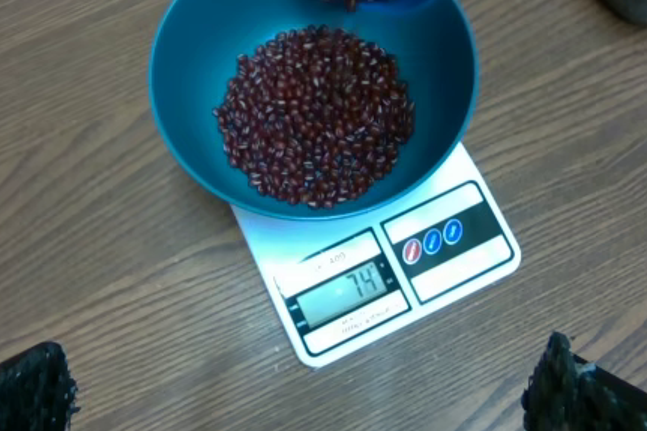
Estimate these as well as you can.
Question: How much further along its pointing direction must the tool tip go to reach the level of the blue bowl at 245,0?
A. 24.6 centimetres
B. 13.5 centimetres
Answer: A

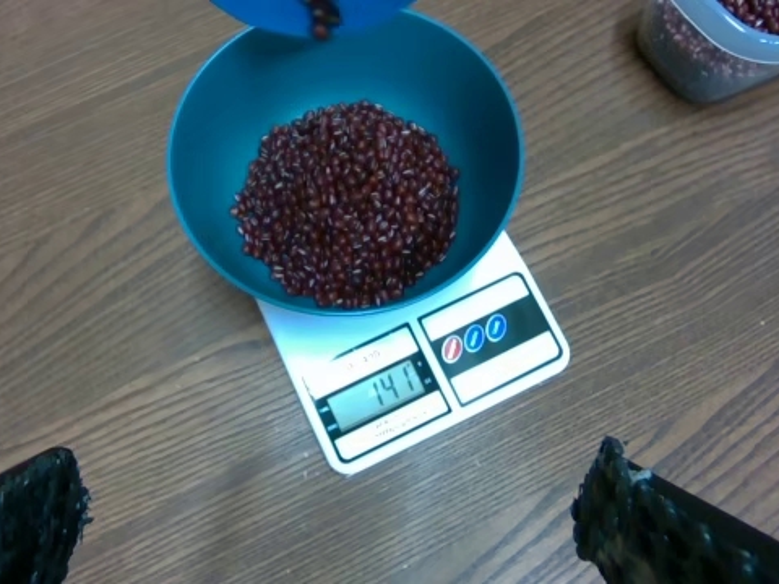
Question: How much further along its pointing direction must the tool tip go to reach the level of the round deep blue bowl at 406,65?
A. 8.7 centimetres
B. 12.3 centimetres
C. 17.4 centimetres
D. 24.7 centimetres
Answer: D

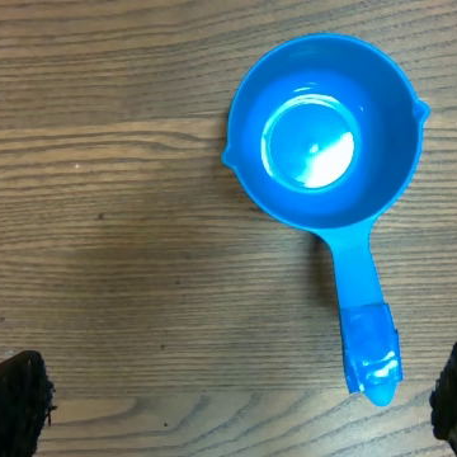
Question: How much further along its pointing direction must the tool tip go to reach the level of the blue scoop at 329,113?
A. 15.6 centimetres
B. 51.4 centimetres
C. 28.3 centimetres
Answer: A

